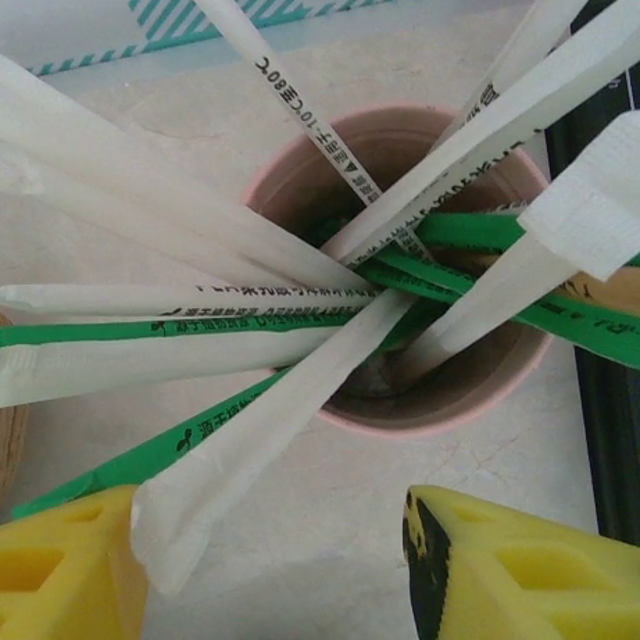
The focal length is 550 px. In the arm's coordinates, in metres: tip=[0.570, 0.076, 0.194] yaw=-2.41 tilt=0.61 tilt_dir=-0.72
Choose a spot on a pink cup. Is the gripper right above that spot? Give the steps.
Pink cup: pixel (297, 189)
Going straight down, the gripper lands at: (306, 435)
Gap right in the picture ≈ 0.002 m
Gap up in the picture ≈ 0.090 m
Picture right, in the arm's axes = (cos(yaw), sin(yaw)) = (cos(-2.41), sin(-2.41)) = (-0.744, -0.668)
Picture up, in the arm's axes = (-sin(yaw), cos(yaw)) = (0.668, -0.744)
Move = gap right × picture right + gap up × picture up = 0.002 × (-0.744, -0.668) + 0.090 × (0.668, -0.744) = (0.059, -0.068) m
Target = tip + move = (0.570, 0.076) + (0.059, -0.068) = (0.629, 0.008) m
Length of the move = √(0.059² + (-0.068)²) = 0.090 m
Lined up (within 0.02 m)? 0.090 ≥ 0.02, so no
